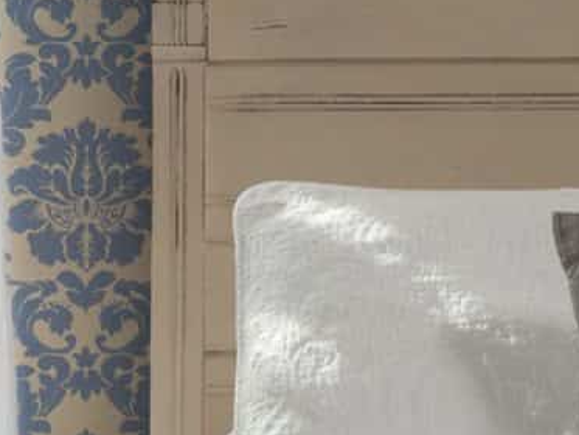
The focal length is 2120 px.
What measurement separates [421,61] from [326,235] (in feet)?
1.48

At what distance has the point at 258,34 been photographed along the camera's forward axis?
244 centimetres

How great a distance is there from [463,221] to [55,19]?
31.2 inches

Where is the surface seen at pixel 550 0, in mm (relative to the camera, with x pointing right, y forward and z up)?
(297, 2407, 247)

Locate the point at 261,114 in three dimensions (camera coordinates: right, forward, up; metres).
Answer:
(-0.03, 2.44, 0.12)

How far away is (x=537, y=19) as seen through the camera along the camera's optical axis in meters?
2.41

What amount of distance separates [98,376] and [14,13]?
452mm

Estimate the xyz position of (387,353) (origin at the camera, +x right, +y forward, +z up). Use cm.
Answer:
(9, 193, -12)

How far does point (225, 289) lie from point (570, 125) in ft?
1.43

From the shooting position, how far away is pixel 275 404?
1.97 meters

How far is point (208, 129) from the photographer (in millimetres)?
2443

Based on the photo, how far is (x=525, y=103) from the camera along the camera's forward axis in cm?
241

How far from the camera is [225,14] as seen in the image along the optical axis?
244cm

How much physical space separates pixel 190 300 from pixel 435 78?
1.24ft

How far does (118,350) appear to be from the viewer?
2603 millimetres

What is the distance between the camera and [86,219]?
103 inches

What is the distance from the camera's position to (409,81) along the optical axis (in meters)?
2.43

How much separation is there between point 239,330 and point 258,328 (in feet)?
0.14
